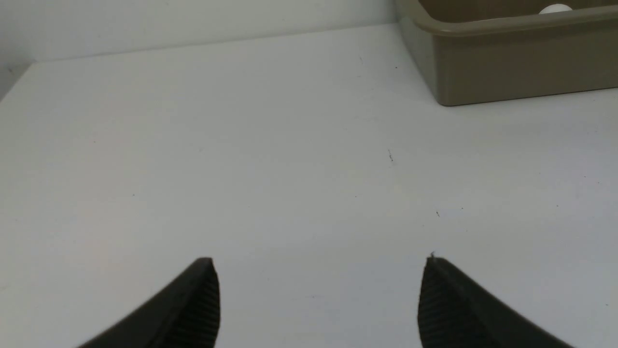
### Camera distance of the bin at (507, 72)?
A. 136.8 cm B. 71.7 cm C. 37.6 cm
C

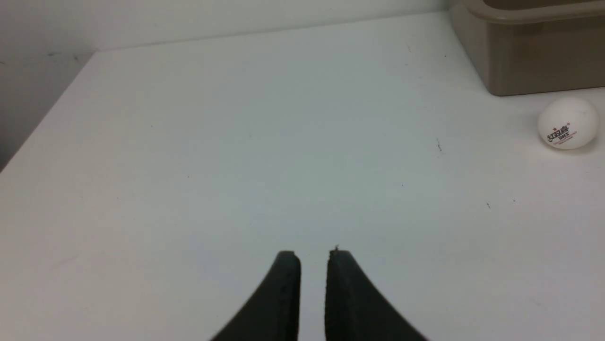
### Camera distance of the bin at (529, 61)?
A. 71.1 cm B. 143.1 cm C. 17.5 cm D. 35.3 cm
D

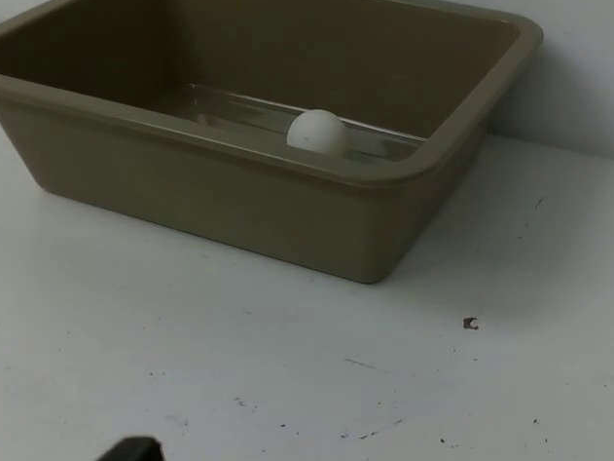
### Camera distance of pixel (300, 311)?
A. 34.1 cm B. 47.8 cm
B

